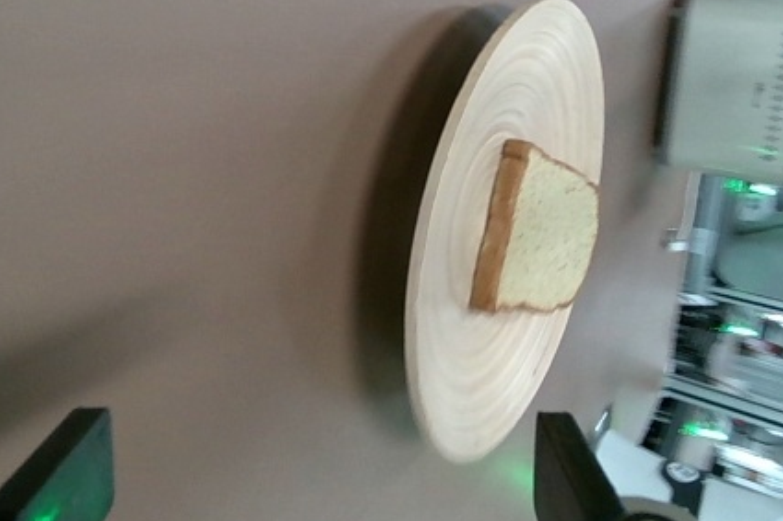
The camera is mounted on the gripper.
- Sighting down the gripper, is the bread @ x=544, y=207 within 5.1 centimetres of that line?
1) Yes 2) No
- 2
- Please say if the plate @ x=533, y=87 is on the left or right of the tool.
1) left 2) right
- 2
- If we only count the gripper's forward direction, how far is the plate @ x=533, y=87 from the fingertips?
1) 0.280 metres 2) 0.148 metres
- 1
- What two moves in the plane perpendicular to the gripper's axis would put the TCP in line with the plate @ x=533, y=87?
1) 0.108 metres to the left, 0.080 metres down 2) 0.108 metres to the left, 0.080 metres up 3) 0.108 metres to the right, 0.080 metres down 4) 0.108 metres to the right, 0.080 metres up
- 4
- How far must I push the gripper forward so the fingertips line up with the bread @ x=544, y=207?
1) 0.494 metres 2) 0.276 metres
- 2
